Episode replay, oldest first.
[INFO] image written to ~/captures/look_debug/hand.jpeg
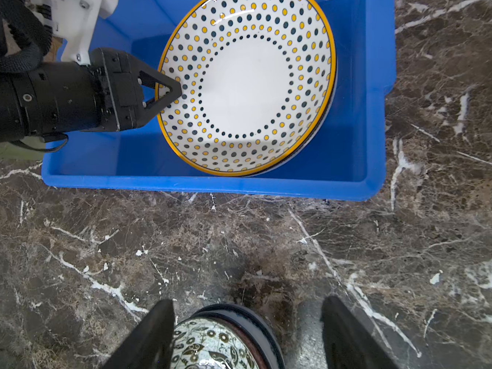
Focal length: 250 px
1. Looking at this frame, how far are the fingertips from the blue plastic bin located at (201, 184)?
Something like 13.6 centimeters.
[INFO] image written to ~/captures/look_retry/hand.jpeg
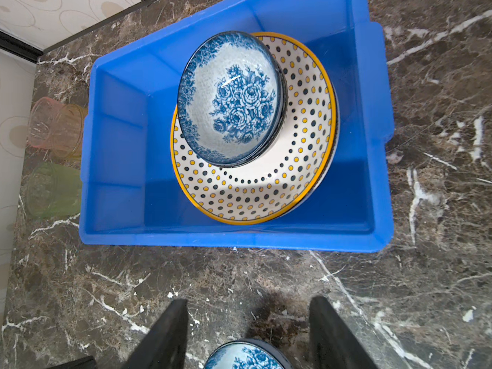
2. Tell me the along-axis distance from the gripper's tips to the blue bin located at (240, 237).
About 11.0 centimeters, forward only.
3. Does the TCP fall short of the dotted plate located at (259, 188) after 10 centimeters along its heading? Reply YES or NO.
YES
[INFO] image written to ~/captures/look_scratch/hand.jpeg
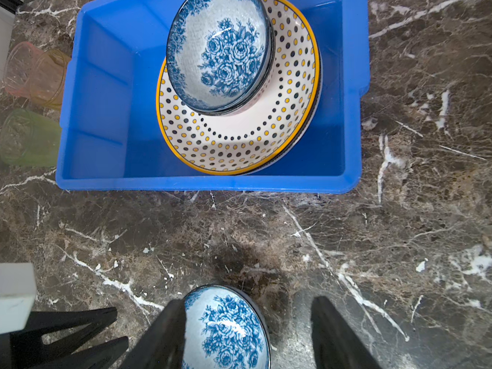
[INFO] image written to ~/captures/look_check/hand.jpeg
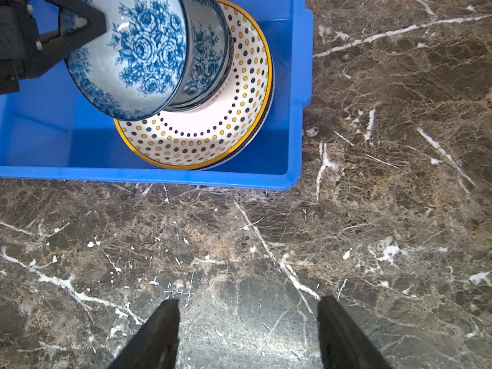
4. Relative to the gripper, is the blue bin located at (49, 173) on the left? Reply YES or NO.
YES
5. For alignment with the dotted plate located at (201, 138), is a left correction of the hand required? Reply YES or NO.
YES
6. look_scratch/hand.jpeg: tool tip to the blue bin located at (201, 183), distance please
About 15.2 centimeters.
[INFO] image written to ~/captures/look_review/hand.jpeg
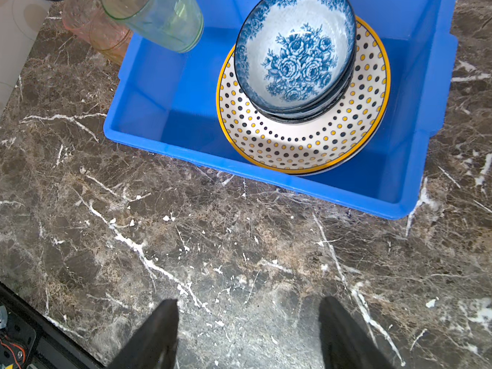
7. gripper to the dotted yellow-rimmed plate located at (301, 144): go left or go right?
right
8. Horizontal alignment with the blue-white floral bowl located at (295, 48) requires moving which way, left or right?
For the blue-white floral bowl located at (295, 48), it's right.
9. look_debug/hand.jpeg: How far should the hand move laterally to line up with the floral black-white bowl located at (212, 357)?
3.6 centimeters left.
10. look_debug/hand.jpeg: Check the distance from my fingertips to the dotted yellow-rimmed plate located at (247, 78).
The fingertips are 24.6 centimeters from the dotted yellow-rimmed plate located at (247, 78).
